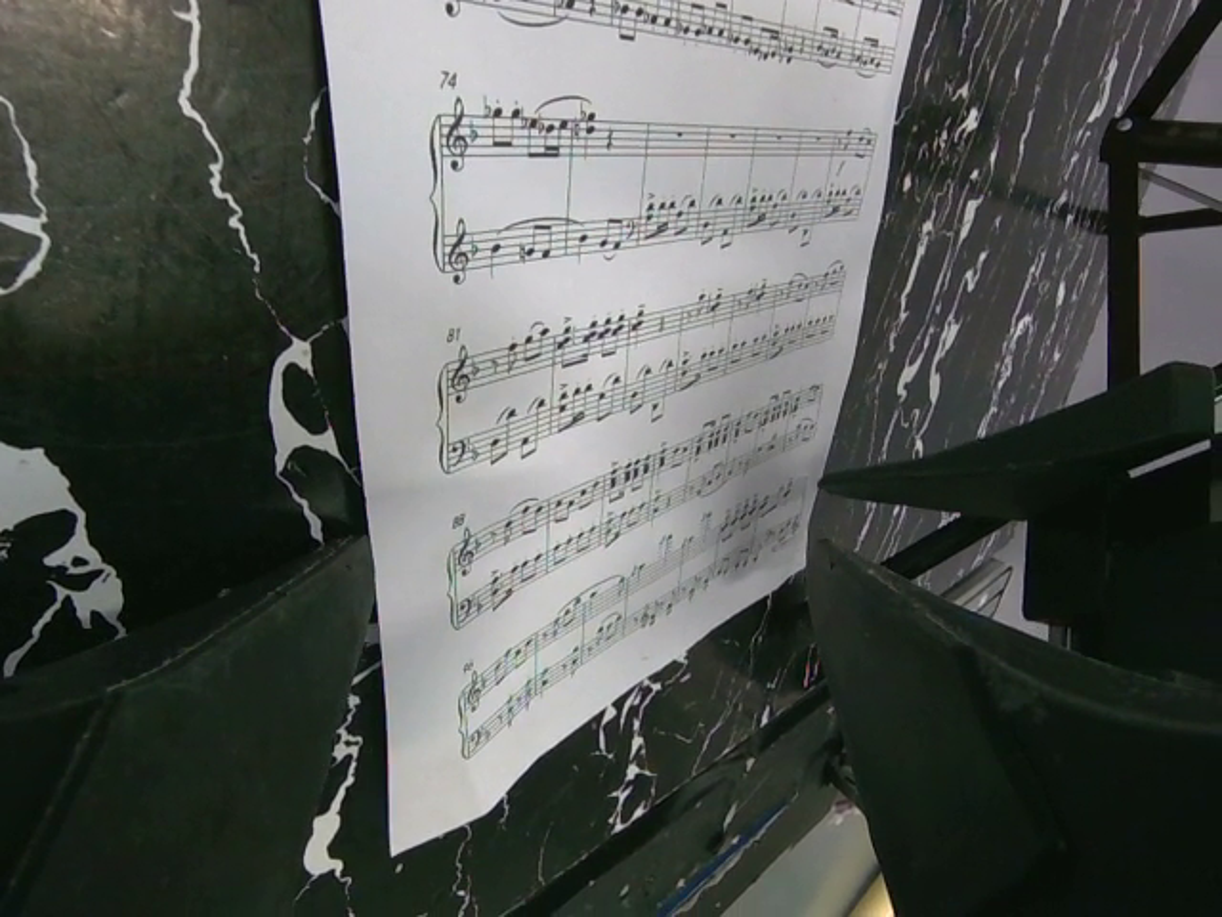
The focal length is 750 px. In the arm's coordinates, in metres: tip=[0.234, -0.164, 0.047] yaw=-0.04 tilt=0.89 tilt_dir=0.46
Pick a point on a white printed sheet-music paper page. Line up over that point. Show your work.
White printed sheet-music paper page: at (613, 205)
Going straight down, the gripper lands at: (476, 495)
Error right in the image ≈ 0.045 m
Error up in the image ≈ 0.058 m
Image right, in the arm's axes = (cos(yaw), sin(yaw)) = (cos(-0.04), sin(-0.04)) = (0.999, -0.040)
Image up, in the arm's axes = (-sin(yaw), cos(yaw)) = (0.040, 0.999)
Move = error right × image right + error up × image up = 0.045 × (0.999, -0.040) + 0.058 × (0.040, 0.999) = (0.047, 0.056) m
Goal = tip + move = (0.234, -0.164) + (0.047, 0.056) = (0.281, -0.108) m
Distance to move = √(0.047² + 0.056²) = 0.073 m
Lined up before the move (within 0.02 m)? 0.073 ≥ 0.02, so no
